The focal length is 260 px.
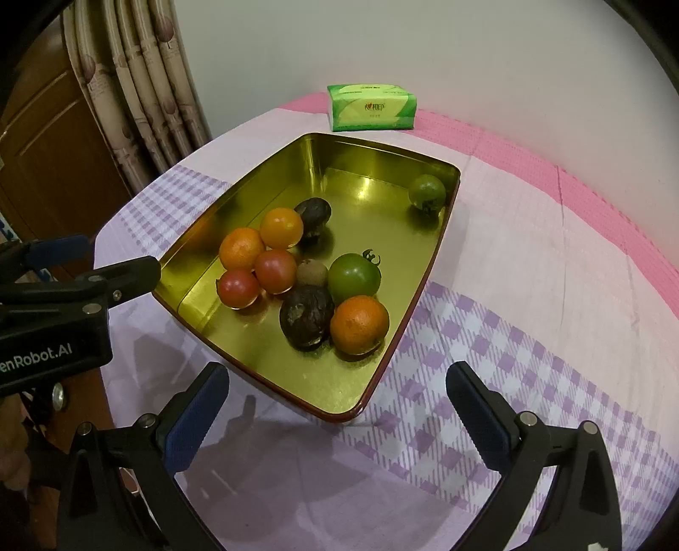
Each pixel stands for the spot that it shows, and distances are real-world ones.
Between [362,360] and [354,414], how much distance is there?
2.39 inches

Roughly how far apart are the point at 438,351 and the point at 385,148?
7.78 inches

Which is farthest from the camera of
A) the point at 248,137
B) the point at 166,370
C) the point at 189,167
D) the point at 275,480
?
the point at 248,137

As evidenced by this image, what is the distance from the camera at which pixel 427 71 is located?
0.350 metres

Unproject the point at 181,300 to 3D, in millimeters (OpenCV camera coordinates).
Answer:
(-136, 12, 196)

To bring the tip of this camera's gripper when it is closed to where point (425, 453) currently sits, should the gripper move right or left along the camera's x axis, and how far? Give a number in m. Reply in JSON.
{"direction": "right", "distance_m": 0.051}

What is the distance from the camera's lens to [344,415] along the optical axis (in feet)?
0.355

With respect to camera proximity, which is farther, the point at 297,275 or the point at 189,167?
the point at 189,167

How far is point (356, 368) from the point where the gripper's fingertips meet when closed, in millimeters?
42

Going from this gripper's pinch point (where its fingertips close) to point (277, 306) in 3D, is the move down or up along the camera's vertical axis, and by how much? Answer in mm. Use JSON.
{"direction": "up", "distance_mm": 22}

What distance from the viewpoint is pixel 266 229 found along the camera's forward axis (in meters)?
0.187

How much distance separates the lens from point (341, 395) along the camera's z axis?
15.7cm

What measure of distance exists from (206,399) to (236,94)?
3.130ft

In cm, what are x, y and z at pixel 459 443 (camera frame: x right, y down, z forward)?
(7.6, 9.9, 13.1)

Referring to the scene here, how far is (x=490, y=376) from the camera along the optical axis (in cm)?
15.3

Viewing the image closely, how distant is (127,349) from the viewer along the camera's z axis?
0.174m

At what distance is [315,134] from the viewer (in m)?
0.256

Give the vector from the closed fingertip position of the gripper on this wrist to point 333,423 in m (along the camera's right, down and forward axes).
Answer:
(-0.005, 0.048, 0.017)

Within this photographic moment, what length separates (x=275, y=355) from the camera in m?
0.173

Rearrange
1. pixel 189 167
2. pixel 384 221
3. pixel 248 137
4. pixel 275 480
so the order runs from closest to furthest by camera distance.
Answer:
pixel 275 480 → pixel 384 221 → pixel 189 167 → pixel 248 137

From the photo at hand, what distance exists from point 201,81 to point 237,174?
0.847 metres

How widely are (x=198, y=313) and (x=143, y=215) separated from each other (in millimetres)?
224

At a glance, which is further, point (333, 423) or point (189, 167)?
point (189, 167)

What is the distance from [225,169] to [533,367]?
0.418m

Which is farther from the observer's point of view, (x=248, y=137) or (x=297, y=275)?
(x=248, y=137)

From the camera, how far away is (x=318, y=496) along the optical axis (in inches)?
4.72

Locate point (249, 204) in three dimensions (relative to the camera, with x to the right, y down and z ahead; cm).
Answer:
(-8.7, -7.9, 23.3)
